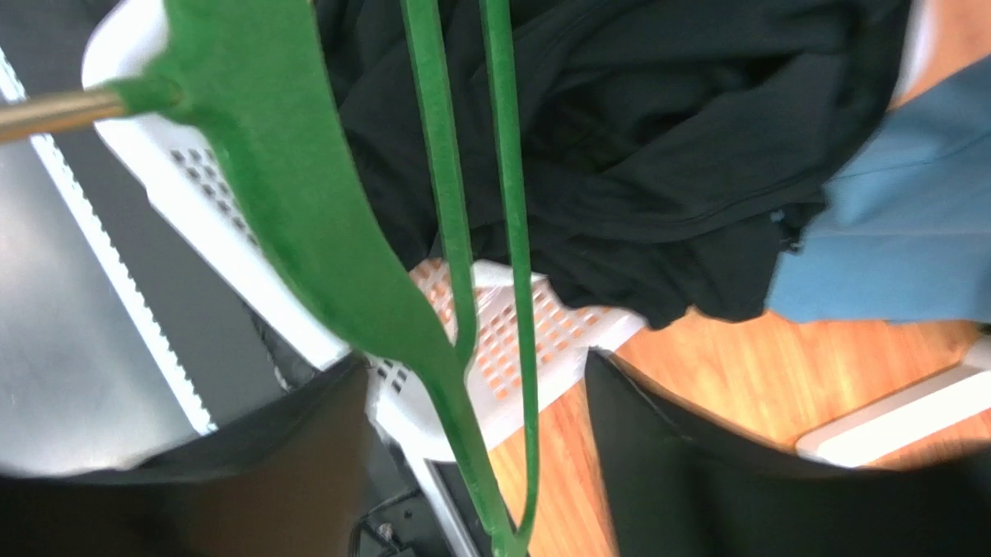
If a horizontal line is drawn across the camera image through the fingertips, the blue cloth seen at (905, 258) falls above it.
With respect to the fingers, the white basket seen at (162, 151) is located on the left.
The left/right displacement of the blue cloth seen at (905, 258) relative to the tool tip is 27.9 centimetres to the right.
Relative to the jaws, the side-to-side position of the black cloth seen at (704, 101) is 9.4 centimetres to the right.
